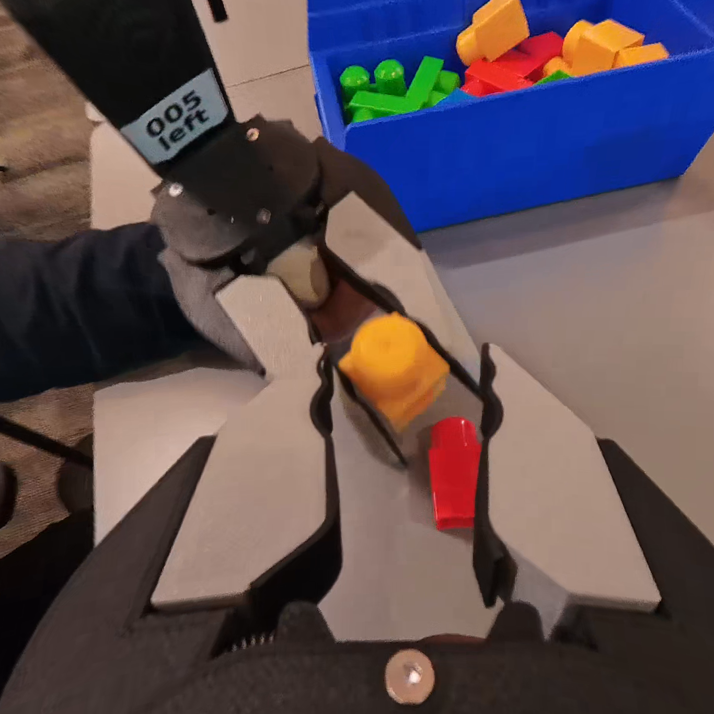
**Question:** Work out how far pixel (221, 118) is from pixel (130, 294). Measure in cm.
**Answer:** 13.7

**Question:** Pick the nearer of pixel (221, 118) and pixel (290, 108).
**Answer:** pixel (221, 118)

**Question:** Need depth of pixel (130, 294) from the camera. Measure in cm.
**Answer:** 28.5

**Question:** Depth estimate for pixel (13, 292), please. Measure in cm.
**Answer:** 28.7

